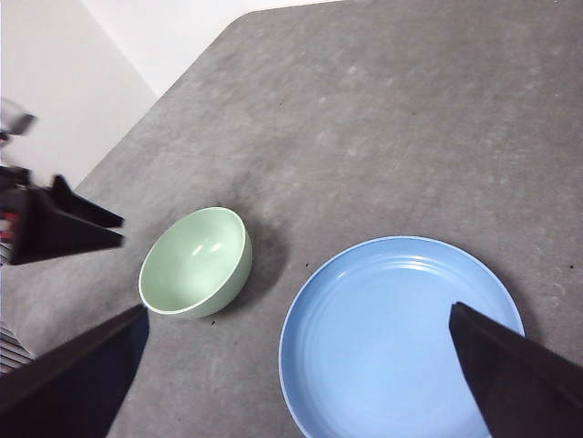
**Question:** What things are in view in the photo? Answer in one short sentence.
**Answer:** A light green bowl and a light blue plate sit on a grey surface, with dark gripper fingers at the bottom and another dark gripper-like device at the left.

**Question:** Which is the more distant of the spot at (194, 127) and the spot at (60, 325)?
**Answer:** spot at (194, 127)

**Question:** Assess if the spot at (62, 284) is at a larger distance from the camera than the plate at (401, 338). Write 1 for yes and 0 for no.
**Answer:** 1

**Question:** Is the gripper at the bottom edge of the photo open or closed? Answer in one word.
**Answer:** Open

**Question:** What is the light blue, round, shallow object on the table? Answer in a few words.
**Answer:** A plate

